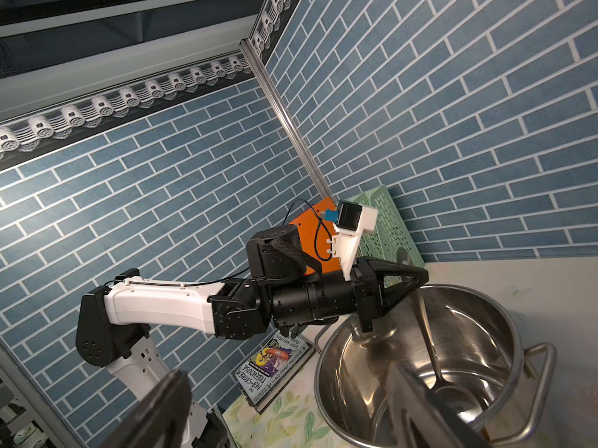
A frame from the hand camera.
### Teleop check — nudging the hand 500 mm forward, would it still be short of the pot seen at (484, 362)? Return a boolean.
false

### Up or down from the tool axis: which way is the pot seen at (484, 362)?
down

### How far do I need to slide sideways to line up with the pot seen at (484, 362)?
right 0.301 m

